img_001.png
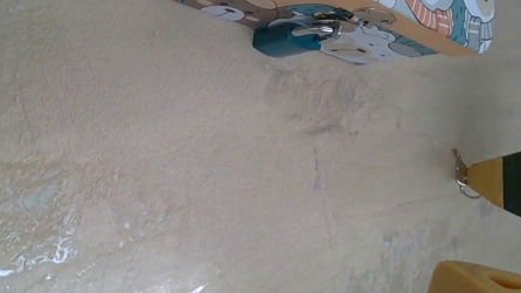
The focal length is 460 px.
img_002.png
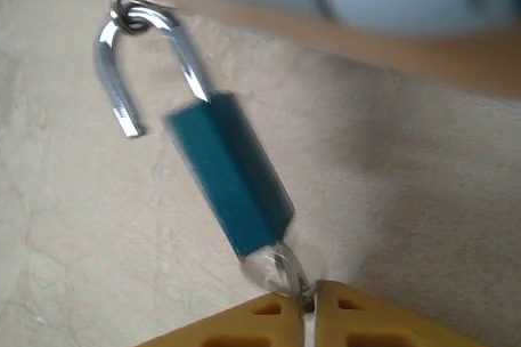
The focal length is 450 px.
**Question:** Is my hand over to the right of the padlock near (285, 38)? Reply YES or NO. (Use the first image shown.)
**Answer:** NO.

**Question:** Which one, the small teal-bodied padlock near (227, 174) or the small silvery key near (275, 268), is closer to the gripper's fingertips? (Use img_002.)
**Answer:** small silvery key

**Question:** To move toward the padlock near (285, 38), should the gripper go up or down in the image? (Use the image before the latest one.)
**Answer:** up

